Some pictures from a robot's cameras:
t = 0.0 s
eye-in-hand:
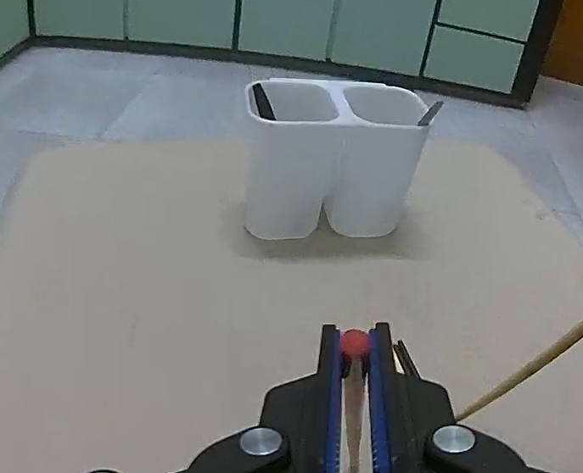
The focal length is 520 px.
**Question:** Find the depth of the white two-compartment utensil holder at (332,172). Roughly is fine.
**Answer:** 42 cm

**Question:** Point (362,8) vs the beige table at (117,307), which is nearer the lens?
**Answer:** the beige table at (117,307)

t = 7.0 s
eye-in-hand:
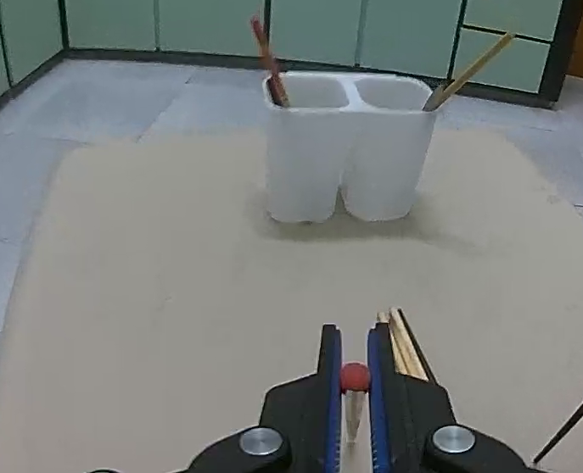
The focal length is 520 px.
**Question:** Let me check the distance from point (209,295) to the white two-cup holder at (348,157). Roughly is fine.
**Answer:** 17 cm

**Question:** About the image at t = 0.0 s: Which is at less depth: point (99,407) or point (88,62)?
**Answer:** point (99,407)

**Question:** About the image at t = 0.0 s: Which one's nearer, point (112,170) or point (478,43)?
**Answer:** point (112,170)

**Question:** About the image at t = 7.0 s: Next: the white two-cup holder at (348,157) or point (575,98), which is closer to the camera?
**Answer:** the white two-cup holder at (348,157)

